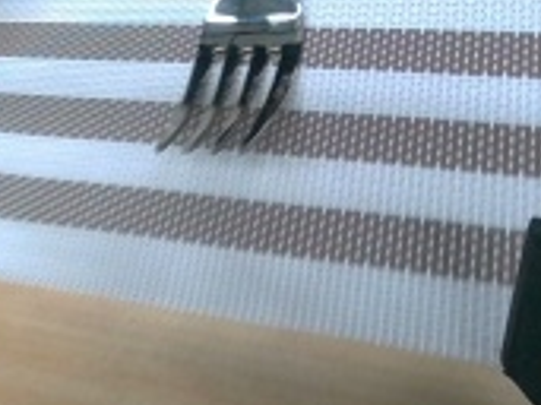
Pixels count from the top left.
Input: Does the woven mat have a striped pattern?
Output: Yes, the mat has a striped pattern.
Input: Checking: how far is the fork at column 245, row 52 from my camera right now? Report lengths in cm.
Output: The fork at column 245, row 52 sits about 16.1 centimetres away.
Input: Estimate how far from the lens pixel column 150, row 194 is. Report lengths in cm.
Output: The camera is 15.1 centimetres from pixel column 150, row 194.
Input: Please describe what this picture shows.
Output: The picture shows a metal fork over a woven placemat with white and brown stripes on a light wooden surface, with part of a dark object visible at the right edge.
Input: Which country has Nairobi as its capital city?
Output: Kenya
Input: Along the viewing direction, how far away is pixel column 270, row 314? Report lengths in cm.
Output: I'd say 13.6 centimetres.
